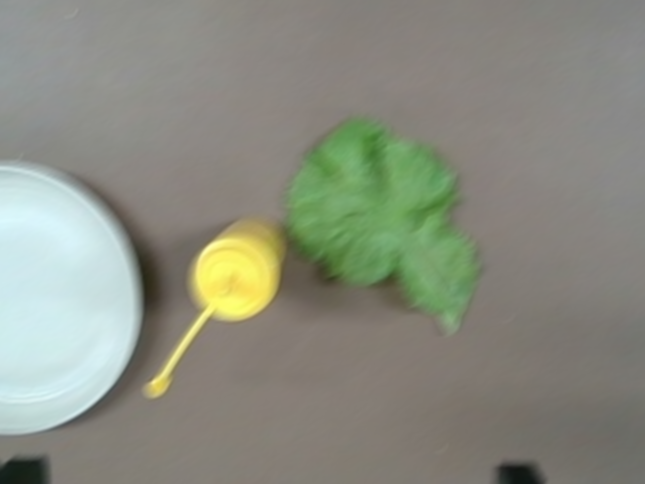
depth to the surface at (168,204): 573 mm.
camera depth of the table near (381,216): 556 mm.
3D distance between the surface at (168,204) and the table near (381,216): 159 mm.
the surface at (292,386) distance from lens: 587 mm.
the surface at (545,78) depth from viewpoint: 553 mm.
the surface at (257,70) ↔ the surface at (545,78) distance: 212 mm.
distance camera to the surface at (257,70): 559 mm.
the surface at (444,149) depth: 563 mm.
